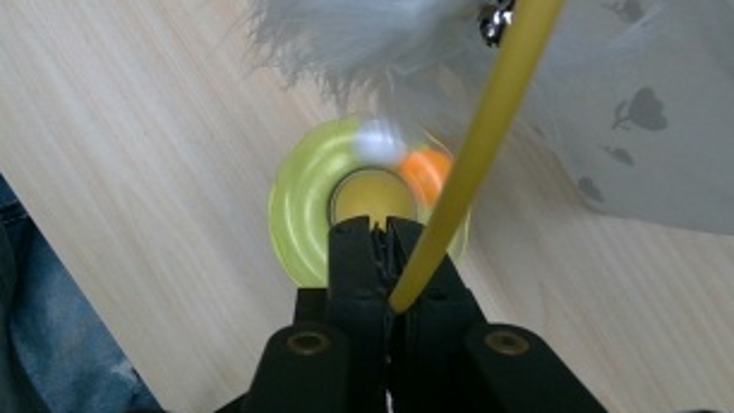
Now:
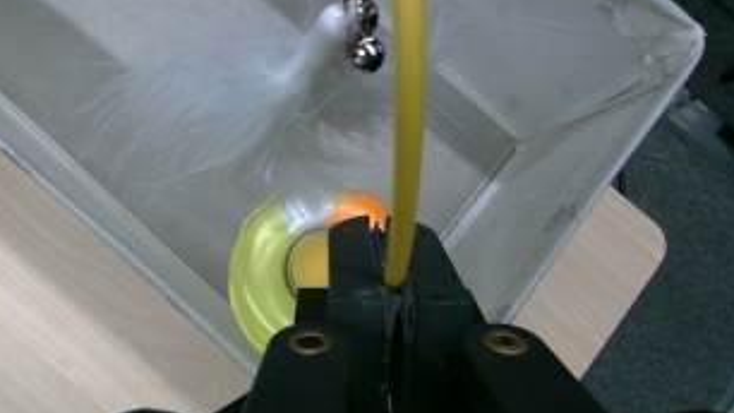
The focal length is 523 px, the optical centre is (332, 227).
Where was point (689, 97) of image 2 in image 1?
out of view
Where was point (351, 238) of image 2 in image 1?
on the gripper
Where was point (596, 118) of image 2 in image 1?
out of view
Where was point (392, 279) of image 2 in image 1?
on the gripper
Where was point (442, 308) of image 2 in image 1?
on the gripper
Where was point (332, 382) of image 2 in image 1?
on the gripper
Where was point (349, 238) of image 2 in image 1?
on the gripper
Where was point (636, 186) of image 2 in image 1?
out of view
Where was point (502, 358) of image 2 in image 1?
on the gripper
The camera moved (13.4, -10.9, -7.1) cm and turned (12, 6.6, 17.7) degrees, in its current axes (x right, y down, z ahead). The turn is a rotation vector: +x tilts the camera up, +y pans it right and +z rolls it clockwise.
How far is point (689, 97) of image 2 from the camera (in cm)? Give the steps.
In image 1: out of view, so can't triangulate
Depth by eye ~ 114.7 cm
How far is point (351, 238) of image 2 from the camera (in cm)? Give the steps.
In image 1: it moves with the camera, so can't triangulate
Depth by eye ~ 12.1 cm
